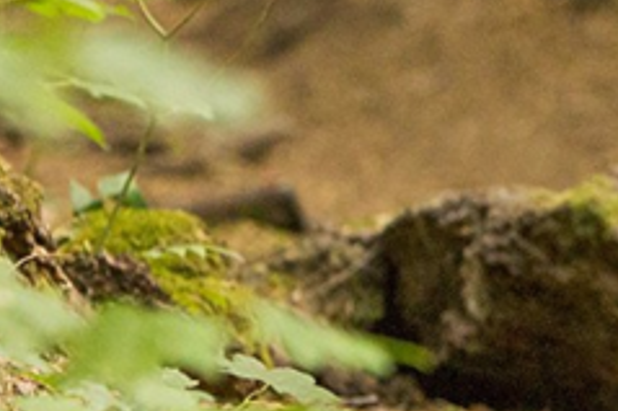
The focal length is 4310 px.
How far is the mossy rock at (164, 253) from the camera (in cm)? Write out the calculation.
Edge pixels: (58, 245), (249, 290)
Real size ≈ 38.9 cm
Size in the image = sqrt((249 - 58)^2 + (290 - 245)^2) = 196 px
Distance from the camera = focal length * real size / size in the image = 4310 * 38.9 / 196 = 855.4 cm
